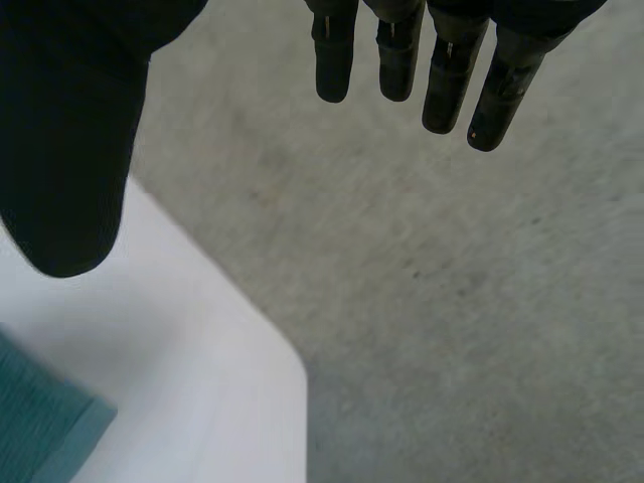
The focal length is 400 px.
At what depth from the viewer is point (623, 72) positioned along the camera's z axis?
492 millimetres

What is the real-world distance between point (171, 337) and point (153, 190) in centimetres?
21.4

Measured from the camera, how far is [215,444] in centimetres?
31.6

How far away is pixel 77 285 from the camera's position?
365 millimetres

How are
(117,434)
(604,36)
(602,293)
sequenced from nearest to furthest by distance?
(117,434) → (604,36) → (602,293)

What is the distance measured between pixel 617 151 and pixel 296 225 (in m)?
0.438

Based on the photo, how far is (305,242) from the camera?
548 mm

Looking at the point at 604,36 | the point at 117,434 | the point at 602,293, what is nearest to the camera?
the point at 117,434

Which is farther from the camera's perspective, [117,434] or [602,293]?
[602,293]

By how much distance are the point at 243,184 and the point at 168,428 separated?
31.5cm

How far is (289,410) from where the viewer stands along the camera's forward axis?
0.457m

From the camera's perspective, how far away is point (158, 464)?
10.26 inches

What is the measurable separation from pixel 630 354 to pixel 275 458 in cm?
57.3

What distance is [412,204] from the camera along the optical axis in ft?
1.759

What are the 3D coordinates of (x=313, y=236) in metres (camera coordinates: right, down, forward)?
(-0.007, -0.002, 0.546)

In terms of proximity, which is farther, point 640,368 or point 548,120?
point 640,368

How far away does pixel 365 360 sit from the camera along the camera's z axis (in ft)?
1.977

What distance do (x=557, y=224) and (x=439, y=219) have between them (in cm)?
16.8

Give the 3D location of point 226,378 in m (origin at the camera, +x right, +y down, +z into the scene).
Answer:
(-0.090, 0.138, 0.389)

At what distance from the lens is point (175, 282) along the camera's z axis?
1.543 ft

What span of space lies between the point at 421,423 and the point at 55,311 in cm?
54.7

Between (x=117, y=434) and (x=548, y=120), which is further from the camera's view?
(x=548, y=120)

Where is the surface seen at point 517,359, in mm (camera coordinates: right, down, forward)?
(307, 187, 606)
